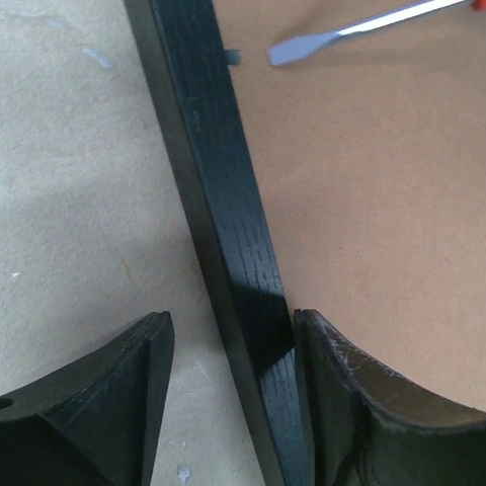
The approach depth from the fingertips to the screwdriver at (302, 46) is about 67 mm.
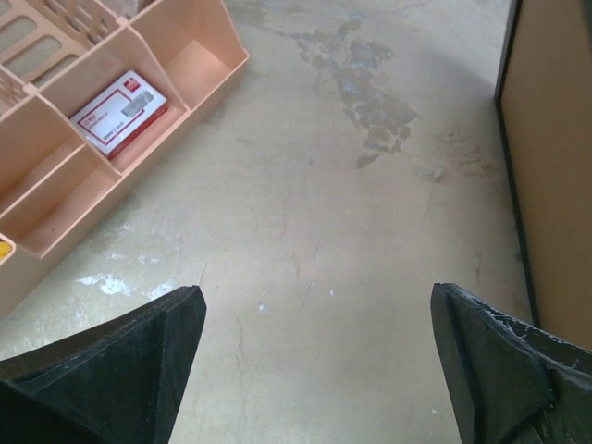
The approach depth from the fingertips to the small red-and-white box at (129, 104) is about 207 mm.
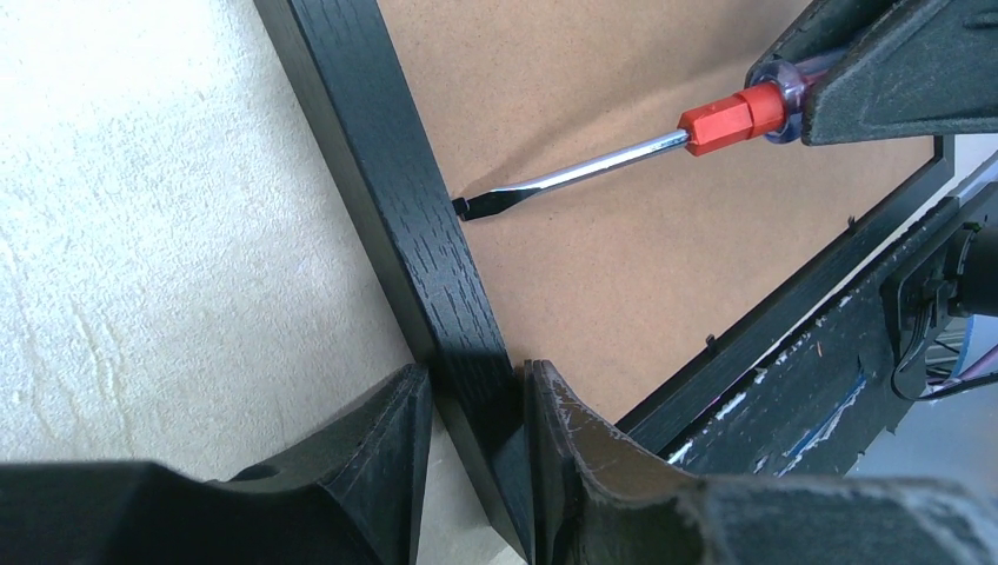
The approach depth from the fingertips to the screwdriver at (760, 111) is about 32 mm.
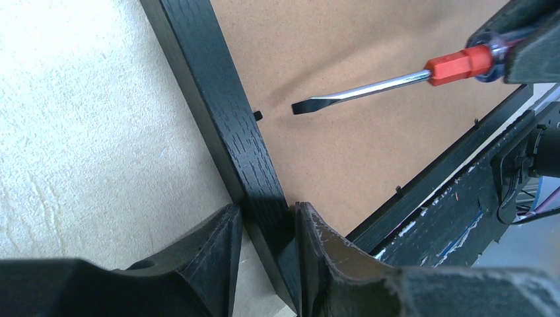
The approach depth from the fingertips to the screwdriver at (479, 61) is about 24 mm.
